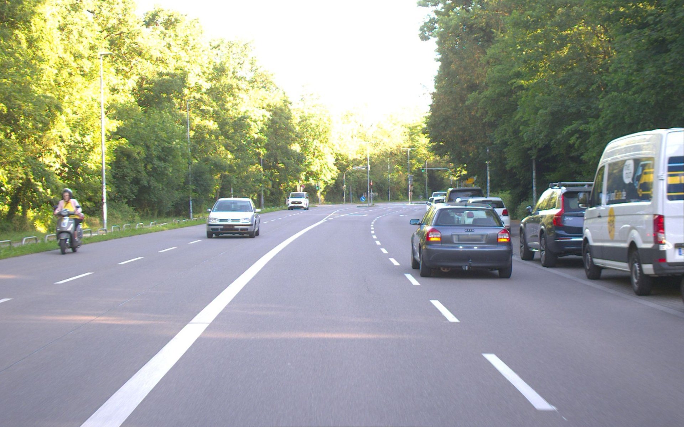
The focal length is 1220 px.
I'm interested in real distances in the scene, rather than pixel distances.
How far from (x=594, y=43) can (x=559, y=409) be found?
3721 cm

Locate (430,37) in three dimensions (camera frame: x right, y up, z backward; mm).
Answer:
(5622, 10590, -75895)

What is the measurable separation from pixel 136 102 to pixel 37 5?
98.8 feet

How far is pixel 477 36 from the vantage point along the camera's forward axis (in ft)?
226

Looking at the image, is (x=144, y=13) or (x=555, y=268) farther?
(x=144, y=13)

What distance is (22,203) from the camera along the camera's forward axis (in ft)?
161

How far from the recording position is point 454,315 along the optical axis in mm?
15405

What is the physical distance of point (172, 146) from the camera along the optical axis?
2942 inches

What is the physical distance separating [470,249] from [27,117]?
2993cm

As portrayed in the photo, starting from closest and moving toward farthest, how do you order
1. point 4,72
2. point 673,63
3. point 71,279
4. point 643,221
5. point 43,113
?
point 643,221
point 71,279
point 673,63
point 4,72
point 43,113

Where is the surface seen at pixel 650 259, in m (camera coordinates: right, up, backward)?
(4.78, -0.76, -18.77)

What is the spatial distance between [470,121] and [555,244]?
4054cm

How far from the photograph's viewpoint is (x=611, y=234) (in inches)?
846

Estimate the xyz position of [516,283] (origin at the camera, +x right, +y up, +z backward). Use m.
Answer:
(3.10, -1.29, -21.44)

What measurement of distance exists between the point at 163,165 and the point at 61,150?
25833 mm

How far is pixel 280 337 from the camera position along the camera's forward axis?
42.2ft

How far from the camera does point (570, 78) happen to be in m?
43.4

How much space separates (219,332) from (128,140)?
53.3m

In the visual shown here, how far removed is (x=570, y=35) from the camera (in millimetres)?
43705

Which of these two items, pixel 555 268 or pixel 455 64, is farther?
pixel 455 64

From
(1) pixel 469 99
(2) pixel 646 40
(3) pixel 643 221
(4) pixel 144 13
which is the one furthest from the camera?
(4) pixel 144 13

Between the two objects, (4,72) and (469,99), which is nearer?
(4,72)

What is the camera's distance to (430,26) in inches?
3004
